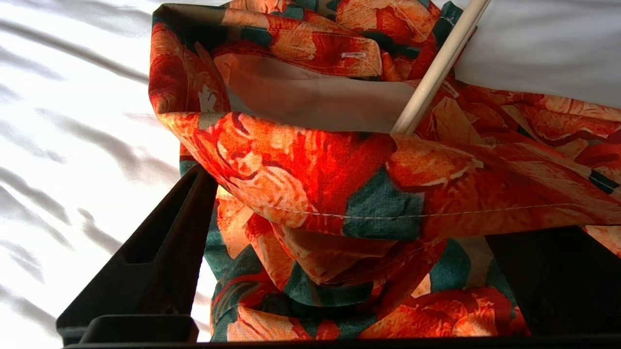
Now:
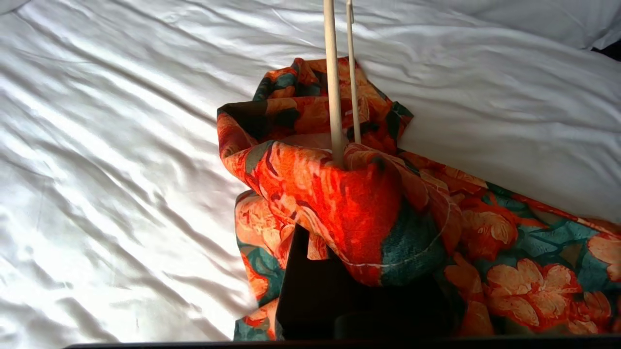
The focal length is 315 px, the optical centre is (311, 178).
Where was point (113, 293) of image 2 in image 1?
out of view
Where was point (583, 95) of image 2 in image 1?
out of view
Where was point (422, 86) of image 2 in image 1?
out of view
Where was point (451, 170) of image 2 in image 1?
[557, 101]
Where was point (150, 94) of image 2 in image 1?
[57, 55]
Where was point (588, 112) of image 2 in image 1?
out of view
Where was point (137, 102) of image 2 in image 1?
[40, 69]
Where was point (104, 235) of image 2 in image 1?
[1, 287]
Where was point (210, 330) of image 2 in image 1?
out of view
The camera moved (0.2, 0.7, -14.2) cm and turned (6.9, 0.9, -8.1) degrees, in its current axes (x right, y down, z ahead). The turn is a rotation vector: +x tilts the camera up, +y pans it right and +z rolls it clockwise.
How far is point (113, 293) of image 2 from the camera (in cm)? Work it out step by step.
Match in image 1: out of view, so can't triangulate
Estimated depth ≈ 31.8 cm
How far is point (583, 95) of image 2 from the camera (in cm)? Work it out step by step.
Match in image 1: out of view, so can't triangulate
Estimated depth ≈ 40.9 cm
